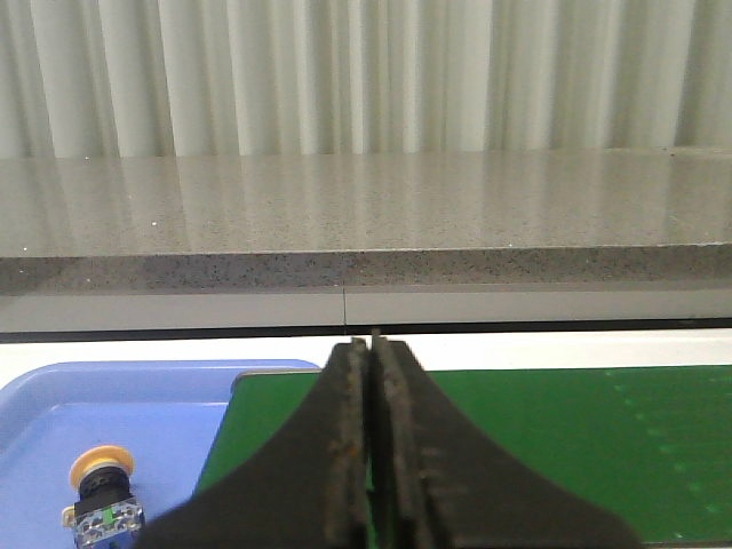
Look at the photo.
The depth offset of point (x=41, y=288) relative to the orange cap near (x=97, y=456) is 21.3 cm.
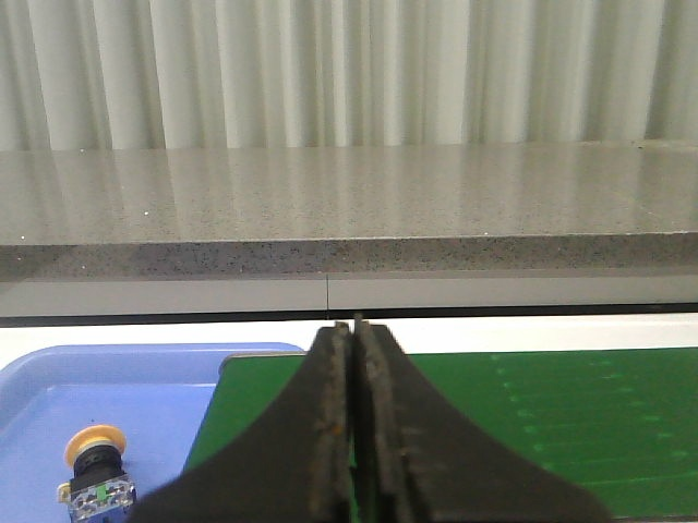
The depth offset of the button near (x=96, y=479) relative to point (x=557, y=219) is -27.5 cm.
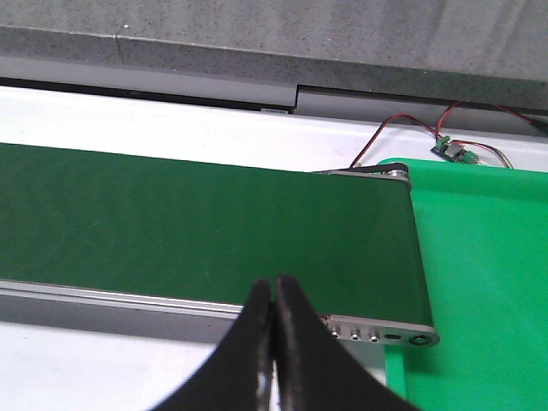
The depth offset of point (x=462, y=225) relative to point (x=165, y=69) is -8.4 cm.
